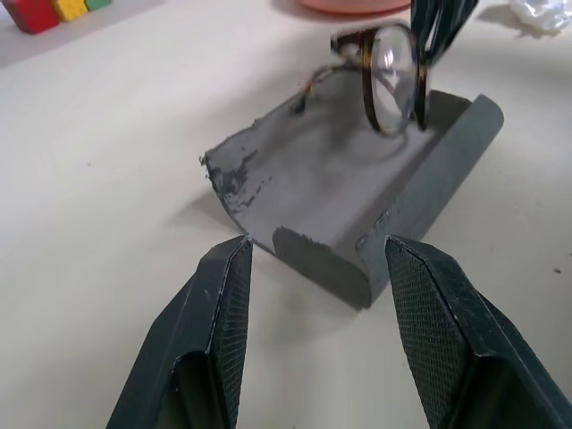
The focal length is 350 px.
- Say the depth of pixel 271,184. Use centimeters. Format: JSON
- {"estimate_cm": 21.6}
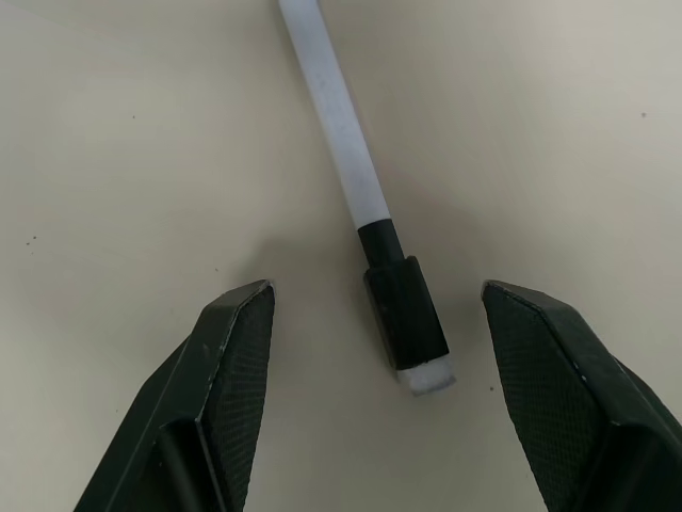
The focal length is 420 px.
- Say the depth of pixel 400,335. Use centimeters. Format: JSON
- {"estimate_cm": 9.7}
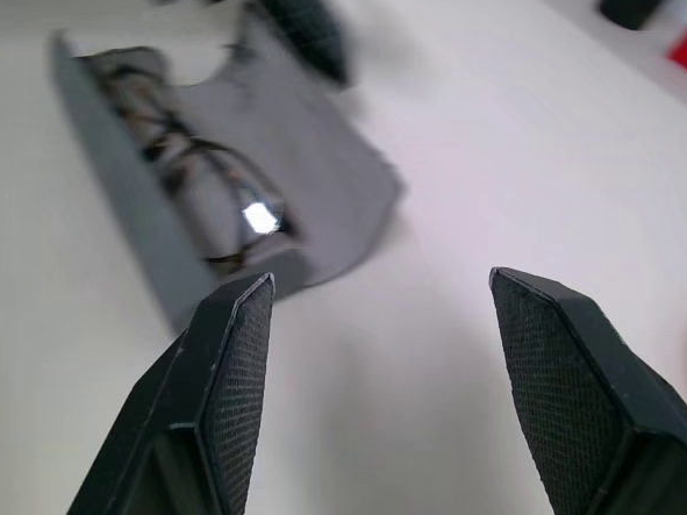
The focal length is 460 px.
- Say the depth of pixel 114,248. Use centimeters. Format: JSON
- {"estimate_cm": 19.7}
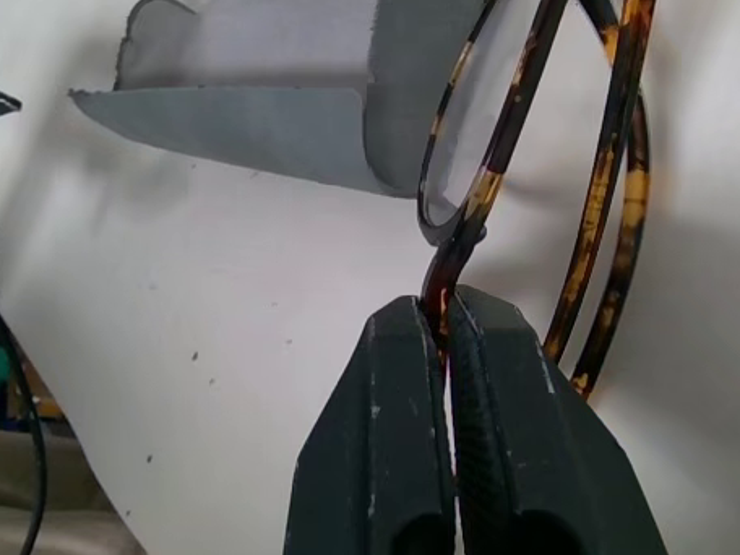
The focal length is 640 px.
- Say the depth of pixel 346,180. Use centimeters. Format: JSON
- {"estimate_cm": 15.0}
